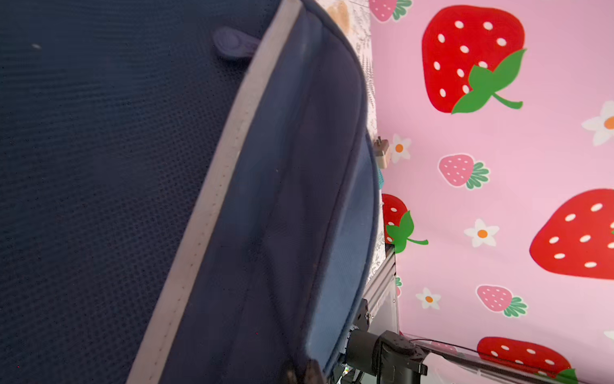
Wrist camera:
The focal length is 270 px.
How far away does the spot at pixel (15, 101) sit from the point where this was shot?
About 0.073 metres

What's the distance from my viewpoint to the spot at pixel (385, 112)?
About 0.650 metres

Camera distance of the spot at pixel (21, 19)?
About 0.077 metres

Which is closer to the camera if you compare the spot at pixel (552, 97) and the spot at pixel (17, 287)?
The spot at pixel (17, 287)

Range to the spot at pixel (481, 326)?
About 0.641 metres

How far is the spot at pixel (417, 301) from where the picture was taken?
About 0.720 metres

Find the distance between the spot at pixel (417, 301) and the spot at pixel (21, 19).
About 0.816 metres

